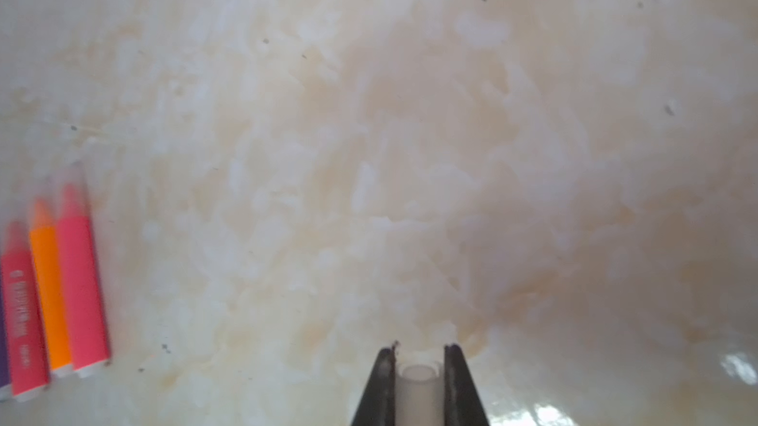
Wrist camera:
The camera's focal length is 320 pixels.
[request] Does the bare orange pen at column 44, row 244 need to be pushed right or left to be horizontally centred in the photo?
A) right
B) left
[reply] A)
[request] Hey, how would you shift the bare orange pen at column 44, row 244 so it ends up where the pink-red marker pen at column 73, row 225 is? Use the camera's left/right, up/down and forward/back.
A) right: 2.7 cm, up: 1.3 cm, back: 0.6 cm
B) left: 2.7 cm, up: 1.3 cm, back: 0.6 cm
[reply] A)
